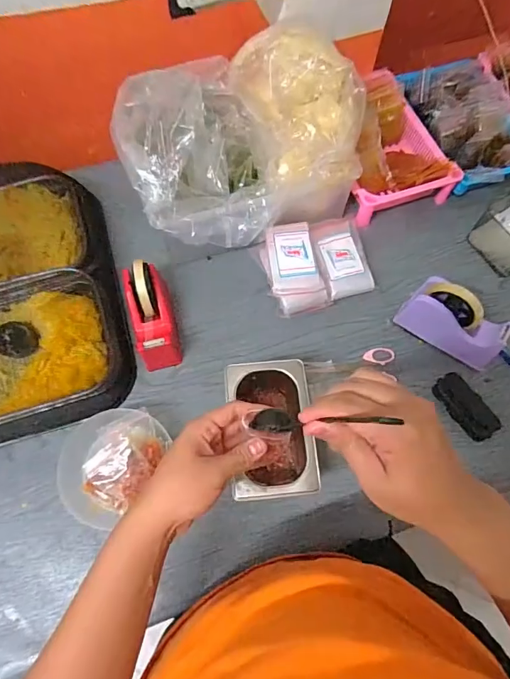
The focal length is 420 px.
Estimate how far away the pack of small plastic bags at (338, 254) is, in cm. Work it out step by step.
Edge pixels: (329, 220), (354, 295)
Real size ≈ 13.7 cm
Size in pixels = sqrt((354 - 329)^2 + (295 - 220)^2) = 79 px
Distance = focal length * real size / size in pixels = 420 * 13.7 / 79 = 72.8 cm
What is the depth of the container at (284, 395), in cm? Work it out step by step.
Edge pixels: (262, 361), (275, 498)
Real size ≈ 19.2 cm
Size in pixels = sqrt((275 - 262)^2 + (498 - 361)^2) = 138 px
Distance = focal length * real size / size in pixels = 420 * 19.2 / 138 = 58.4 cm
